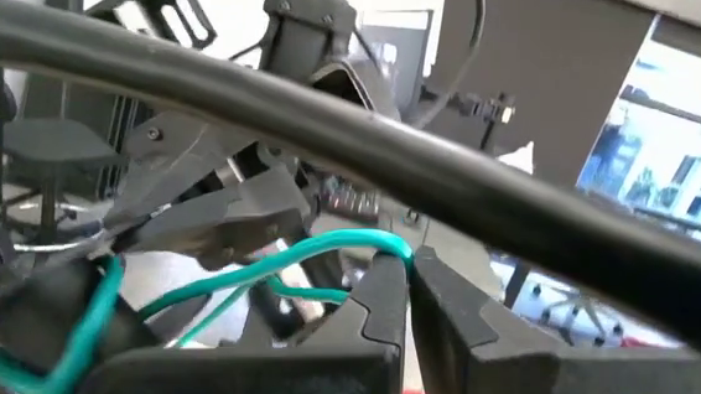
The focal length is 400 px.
From the camera, how far is the surface at <353, 332>?
Roughly 62 mm
For this image, determine the depth of the surface at <83, 216>.
Roughly 2277 mm
How far is the surface at <653, 109> from me, looking through this camera?
Roughly 3102 mm
